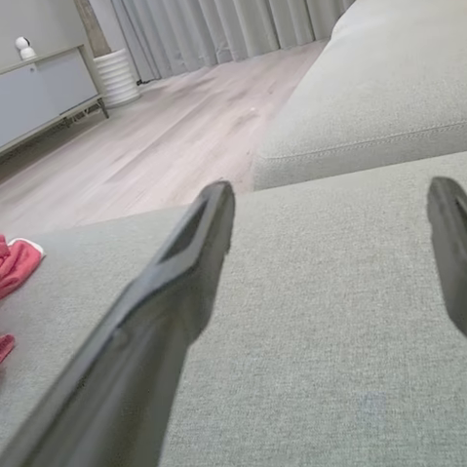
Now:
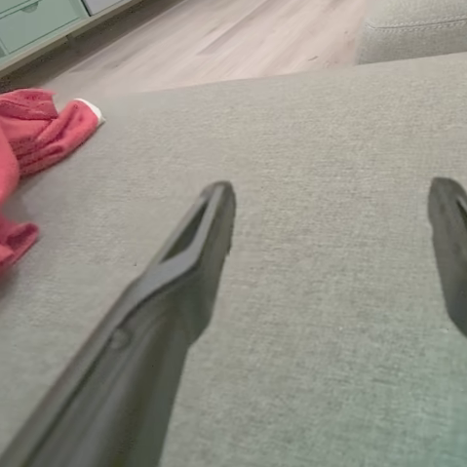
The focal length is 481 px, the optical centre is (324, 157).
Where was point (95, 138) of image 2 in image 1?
[41, 269]
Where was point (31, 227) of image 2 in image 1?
[9, 337]
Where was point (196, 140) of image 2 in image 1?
[130, 261]
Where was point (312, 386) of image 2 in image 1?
[221, 386]
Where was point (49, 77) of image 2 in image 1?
out of view
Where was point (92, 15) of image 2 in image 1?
out of view
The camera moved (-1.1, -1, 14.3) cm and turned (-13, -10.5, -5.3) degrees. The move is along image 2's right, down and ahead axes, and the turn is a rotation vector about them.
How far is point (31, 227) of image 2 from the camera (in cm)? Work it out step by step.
Match in image 1: (9, 337)
Lens distortion: too large to triangulate
Depth ≈ 26.0 cm
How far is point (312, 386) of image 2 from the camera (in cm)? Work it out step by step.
Match in image 1: (221, 386)
Lens distortion: small
Corrected for the turn = (221, 386) rotated by (13, 10.5, 5.3) degrees = (301, 254)
Shift in y = 254 − 386 = -132 px
Pixels from centre = 254 − 157 = 97 px
Depth = (focal length × move down − pixels from centre × move ahead) / shift = (481 × (-1) − 97 × 14.3) / (-132) = (-481 − 1387.1) / (-132) = -1868.1 / (-132) = 14.2 cm
